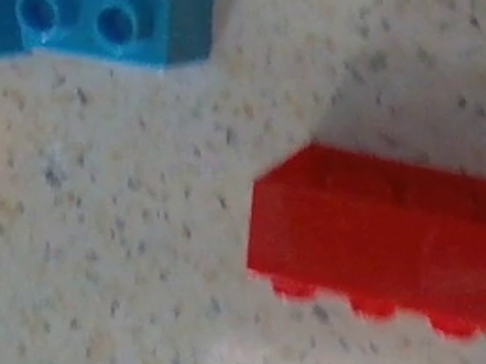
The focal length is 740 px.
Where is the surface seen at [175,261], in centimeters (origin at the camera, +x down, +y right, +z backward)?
(1.9, -1.6, -18.1)

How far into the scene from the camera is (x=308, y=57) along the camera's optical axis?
156mm

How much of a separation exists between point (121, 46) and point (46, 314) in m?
0.086

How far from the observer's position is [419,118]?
0.150m

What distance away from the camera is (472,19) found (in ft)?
0.464

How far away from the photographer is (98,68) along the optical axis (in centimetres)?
17.6

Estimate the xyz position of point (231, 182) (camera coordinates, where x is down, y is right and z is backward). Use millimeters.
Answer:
(0, -2, -170)

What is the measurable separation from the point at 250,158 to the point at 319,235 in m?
0.041

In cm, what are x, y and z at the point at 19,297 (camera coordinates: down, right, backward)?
(3.1, -5.7, -20.2)

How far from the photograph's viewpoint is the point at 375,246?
127mm

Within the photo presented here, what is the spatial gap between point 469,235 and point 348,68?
4.9 cm

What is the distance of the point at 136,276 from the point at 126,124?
0.037 meters

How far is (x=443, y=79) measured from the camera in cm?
14.6

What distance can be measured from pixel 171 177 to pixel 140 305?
0.035 metres

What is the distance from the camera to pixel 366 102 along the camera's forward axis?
0.504 ft

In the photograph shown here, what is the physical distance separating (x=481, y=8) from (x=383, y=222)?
0.048m

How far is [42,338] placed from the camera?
20.3cm

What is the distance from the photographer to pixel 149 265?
18.4cm
